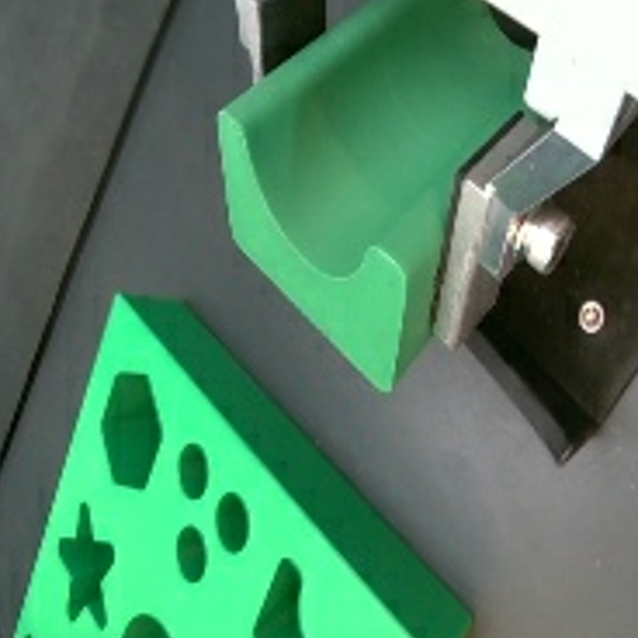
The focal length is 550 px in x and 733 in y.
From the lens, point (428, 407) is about 263 millimetres away.
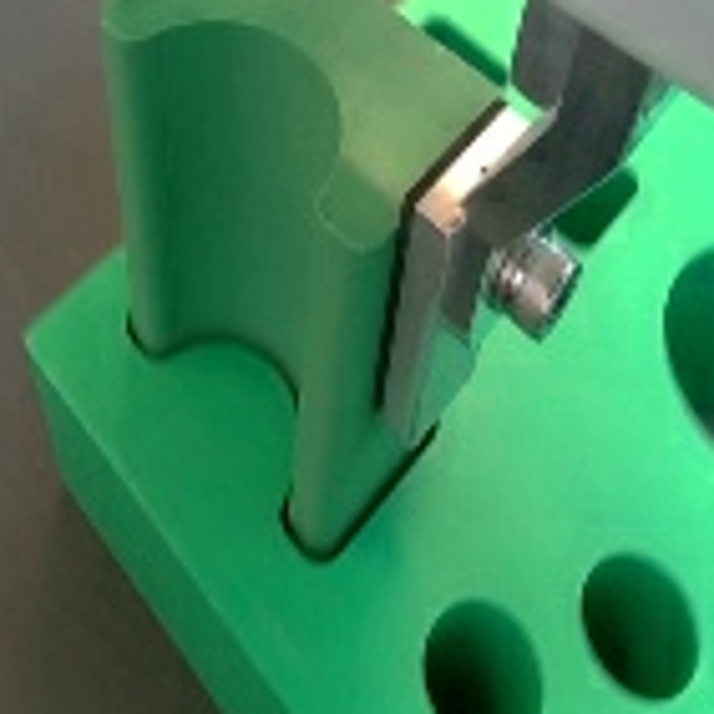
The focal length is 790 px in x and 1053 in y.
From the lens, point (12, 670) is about 180 millimetres away.
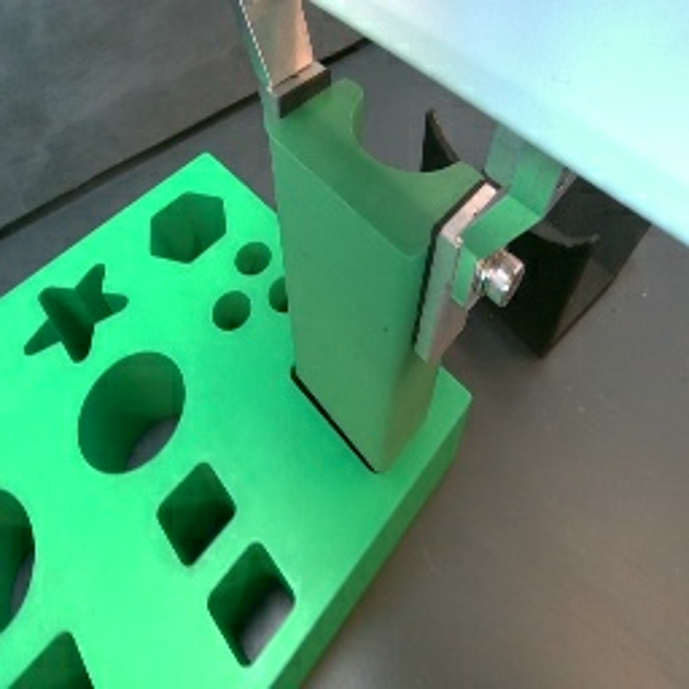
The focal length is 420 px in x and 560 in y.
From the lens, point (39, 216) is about 359 millimetres away.
